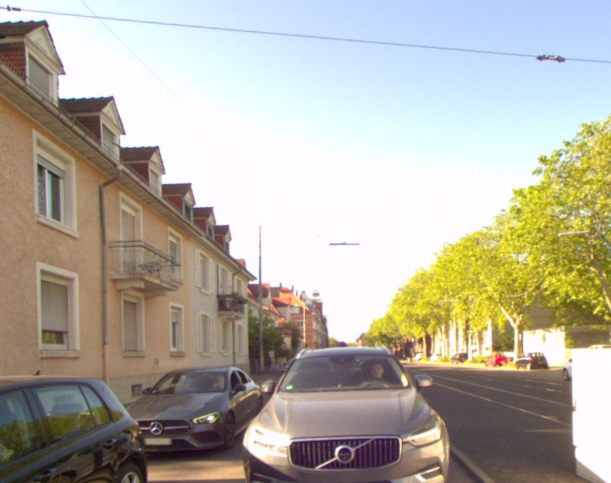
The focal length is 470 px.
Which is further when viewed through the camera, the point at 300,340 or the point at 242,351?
the point at 300,340

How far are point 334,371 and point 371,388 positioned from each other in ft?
2.47

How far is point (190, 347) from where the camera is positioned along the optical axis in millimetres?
21735

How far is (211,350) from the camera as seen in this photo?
2498 centimetres

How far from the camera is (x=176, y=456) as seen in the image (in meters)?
6.68

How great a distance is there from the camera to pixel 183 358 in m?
20.7

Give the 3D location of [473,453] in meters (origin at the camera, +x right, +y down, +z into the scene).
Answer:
(2.59, 3.18, 6.45)

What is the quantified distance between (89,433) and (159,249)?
15.9 m

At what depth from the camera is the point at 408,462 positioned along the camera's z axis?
3.57m

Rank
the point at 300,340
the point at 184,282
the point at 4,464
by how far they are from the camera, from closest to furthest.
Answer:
the point at 4,464
the point at 184,282
the point at 300,340

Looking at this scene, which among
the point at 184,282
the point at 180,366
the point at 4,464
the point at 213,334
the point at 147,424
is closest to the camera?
the point at 4,464

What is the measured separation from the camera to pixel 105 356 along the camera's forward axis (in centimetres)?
1402

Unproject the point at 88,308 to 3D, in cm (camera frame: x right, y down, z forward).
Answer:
(-610, 196, 1369)

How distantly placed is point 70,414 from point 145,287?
41.7 feet

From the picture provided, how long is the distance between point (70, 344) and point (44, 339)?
2.23 ft

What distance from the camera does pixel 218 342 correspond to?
2646cm

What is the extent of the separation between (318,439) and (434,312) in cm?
6818

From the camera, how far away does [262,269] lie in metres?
39.8

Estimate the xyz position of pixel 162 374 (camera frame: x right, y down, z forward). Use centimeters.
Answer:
(-562, 520, 1818)

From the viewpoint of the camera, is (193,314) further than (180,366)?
Yes

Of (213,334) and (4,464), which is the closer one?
(4,464)

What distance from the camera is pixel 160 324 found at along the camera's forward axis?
18582 mm

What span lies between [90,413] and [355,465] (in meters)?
2.44
